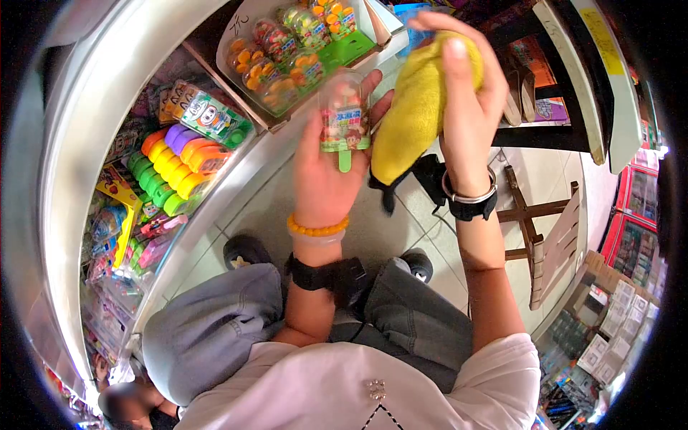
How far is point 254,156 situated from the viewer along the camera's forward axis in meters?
0.36

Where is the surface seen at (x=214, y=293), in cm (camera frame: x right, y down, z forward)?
(-19.1, 13.0, 28.4)

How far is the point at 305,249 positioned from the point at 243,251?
0.33 metres

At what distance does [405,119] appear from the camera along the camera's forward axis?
0.15 m

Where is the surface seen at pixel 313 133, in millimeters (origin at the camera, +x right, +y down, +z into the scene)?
(-20, -63, 174)

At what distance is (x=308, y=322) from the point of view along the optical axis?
279 millimetres

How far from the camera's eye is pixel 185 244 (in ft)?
1.28

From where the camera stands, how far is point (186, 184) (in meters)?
0.27

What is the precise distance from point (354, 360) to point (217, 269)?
1.655ft

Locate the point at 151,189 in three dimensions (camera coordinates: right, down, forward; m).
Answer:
(-0.297, -0.032, 0.256)

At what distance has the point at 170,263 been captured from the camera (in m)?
0.38

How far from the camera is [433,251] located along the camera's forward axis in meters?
0.61

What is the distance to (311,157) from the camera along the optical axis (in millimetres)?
183

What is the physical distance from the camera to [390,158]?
0.635 ft
